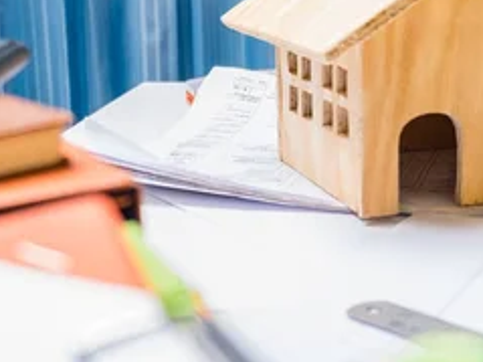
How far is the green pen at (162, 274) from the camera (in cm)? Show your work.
Opposite edges: (125, 222), (192, 320)
Real span across the view ~ 4.4 cm
Span in pixels = sqrt((192 - 125)**2 + (320 - 222)**2) = 119 px
Focal length ~ 920 px
Distance = focal length * real span / span in pixels = 920 * 4.4 / 119 = 34.0 cm
